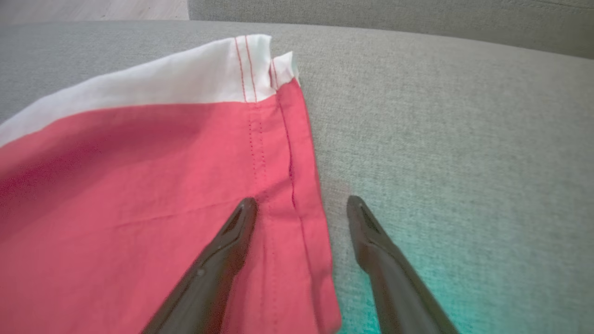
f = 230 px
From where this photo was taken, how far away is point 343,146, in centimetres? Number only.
10.9
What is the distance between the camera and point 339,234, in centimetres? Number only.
9.2
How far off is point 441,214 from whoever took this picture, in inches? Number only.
3.6
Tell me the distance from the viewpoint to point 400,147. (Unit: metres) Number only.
0.106
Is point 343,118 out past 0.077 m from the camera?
yep
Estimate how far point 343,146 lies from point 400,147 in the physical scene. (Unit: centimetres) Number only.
2.6
